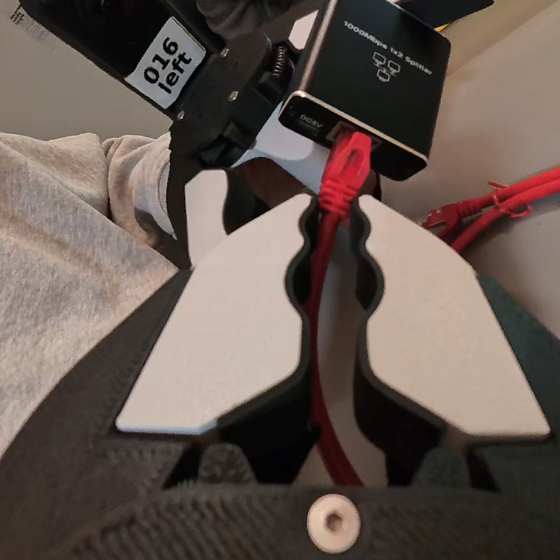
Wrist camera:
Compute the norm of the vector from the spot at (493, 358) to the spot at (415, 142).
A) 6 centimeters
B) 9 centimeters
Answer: B
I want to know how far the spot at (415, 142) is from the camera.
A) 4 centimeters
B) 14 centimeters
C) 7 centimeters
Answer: B
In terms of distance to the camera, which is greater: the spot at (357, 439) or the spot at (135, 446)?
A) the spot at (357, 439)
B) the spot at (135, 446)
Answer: A
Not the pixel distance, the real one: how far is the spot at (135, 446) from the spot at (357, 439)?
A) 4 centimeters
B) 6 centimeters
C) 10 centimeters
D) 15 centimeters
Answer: D
